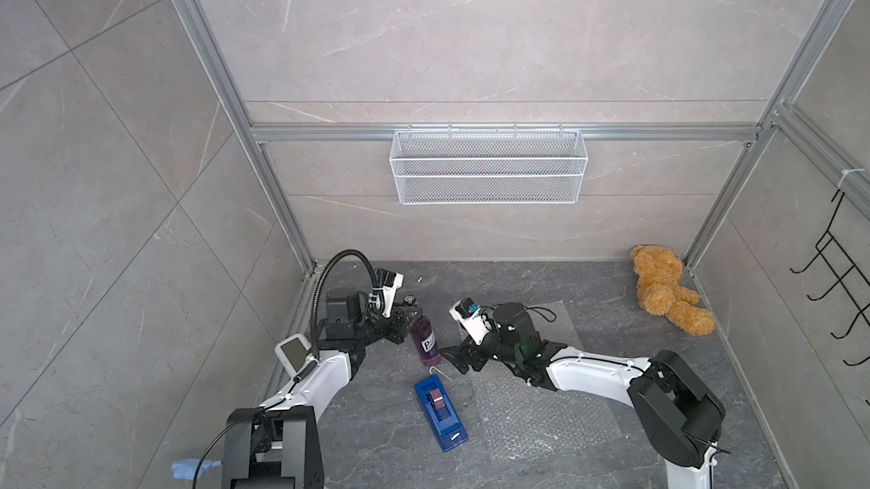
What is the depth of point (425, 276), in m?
1.20
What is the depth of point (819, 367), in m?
0.81
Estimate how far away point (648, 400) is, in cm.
50.8
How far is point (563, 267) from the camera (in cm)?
123.1
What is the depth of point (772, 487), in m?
0.83
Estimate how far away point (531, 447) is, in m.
0.87
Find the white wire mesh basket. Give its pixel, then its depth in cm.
(543, 178), 100.6 cm
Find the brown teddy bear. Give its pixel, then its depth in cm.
(662, 295), 94.9 cm
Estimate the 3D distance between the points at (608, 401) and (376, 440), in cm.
54.0
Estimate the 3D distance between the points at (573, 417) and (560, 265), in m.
0.49
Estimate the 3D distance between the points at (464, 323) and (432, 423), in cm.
24.1
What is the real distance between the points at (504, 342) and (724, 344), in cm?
72.8
